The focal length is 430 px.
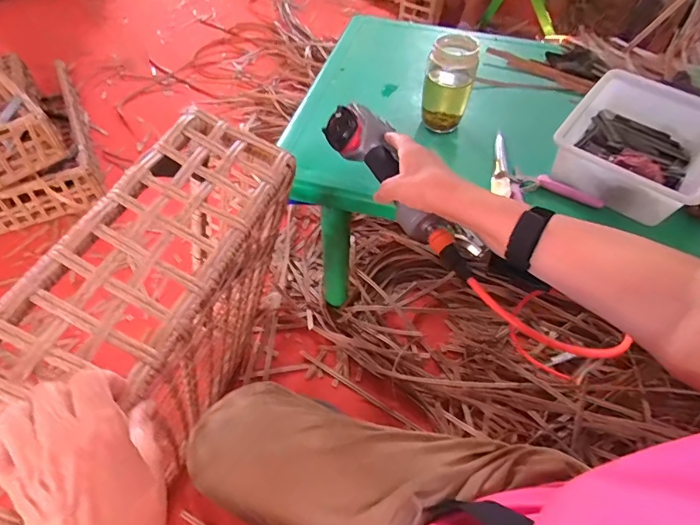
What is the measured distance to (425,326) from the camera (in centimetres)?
107.0

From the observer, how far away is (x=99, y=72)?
5.469 feet

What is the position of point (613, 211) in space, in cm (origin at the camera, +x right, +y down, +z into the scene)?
(40.1, -7.7, 65.4)

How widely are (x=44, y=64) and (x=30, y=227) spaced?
0.93 m

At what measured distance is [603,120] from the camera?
30.95 inches

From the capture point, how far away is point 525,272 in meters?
0.45

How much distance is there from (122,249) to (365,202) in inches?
14.24

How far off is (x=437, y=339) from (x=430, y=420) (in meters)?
0.20

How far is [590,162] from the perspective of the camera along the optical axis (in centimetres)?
62.0

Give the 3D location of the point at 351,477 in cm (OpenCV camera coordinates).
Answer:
(0.1, 21.0, 41.9)

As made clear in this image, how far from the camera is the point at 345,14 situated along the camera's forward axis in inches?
85.90

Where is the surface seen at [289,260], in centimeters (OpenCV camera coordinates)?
(-16.7, -0.5, 117.5)

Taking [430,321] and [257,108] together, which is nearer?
[430,321]

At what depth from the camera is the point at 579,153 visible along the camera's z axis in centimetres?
61.8

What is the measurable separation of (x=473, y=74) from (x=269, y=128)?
3.346 ft

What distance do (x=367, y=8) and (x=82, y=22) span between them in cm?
138.4

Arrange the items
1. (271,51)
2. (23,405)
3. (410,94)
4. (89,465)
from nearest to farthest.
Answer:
(89,465) → (23,405) → (410,94) → (271,51)

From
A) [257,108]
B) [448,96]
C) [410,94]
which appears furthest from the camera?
[257,108]

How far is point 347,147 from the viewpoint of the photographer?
21.98 inches

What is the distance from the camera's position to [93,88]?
160.1cm

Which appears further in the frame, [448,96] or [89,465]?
[448,96]

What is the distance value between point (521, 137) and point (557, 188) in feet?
0.74
